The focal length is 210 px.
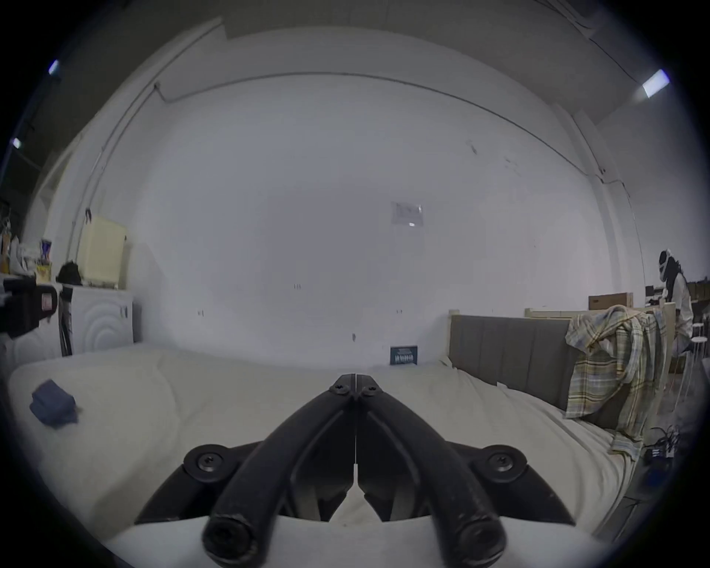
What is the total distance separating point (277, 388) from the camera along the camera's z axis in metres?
0.737

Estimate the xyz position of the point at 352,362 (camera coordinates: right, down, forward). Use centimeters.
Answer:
(-1.3, 45.8, 117.3)

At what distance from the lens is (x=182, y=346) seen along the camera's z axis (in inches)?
41.51

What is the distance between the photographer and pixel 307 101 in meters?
1.337

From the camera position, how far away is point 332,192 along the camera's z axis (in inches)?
49.94

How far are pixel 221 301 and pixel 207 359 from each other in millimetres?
365

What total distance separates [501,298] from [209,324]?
2.034 meters

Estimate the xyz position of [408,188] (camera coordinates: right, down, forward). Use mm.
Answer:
(374, -669, 1333)

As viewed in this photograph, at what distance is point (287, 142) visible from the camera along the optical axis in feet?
4.184

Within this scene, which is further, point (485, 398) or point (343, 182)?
point (343, 182)

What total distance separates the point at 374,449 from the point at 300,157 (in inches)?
62.40

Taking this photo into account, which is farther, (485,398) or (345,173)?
(345,173)

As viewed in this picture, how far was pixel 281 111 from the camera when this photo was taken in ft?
4.271

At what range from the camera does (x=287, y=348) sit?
114.0 cm

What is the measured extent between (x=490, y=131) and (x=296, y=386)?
9.164 ft

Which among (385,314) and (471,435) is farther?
(385,314)

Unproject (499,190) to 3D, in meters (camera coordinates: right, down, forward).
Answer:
(1.271, -0.828, 1.445)

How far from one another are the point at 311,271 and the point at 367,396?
3.786ft

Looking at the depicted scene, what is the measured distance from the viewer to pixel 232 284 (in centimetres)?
114.2

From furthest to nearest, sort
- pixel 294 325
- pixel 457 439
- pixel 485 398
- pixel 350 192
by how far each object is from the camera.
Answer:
pixel 350 192, pixel 294 325, pixel 485 398, pixel 457 439

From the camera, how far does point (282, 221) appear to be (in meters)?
1.214

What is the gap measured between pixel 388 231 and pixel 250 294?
931 mm

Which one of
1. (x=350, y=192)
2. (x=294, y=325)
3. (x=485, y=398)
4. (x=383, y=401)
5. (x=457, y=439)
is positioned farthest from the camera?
(x=350, y=192)
